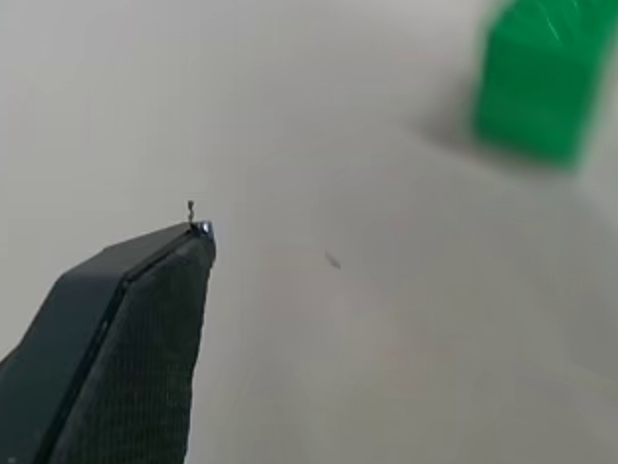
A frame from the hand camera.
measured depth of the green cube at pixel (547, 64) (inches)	7.5
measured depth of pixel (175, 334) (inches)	3.5
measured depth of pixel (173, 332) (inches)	3.4
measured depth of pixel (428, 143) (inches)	8.7
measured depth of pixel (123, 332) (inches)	2.9
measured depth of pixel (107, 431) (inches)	2.7
